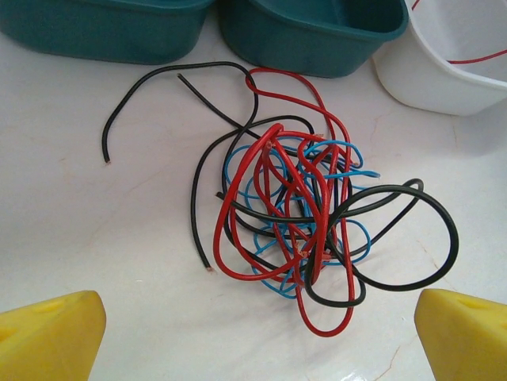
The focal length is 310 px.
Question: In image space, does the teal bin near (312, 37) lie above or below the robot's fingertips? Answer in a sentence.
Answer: The teal bin near (312, 37) appears above the robot's fingertips in the photo.

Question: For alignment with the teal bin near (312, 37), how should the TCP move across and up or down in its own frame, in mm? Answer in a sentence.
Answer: To line the gripper up with the teal bin near (312, 37) in its own frame, it should move 41 mm right and 74 mm up.

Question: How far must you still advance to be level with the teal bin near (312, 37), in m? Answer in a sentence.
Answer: Measured along the approach axis, the fingertips are short of the teal bin near (312, 37) by 0.193 m.

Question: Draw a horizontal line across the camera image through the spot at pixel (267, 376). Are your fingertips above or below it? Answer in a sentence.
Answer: In the camera image, the fingertips are above the spot at pixel (267, 376).

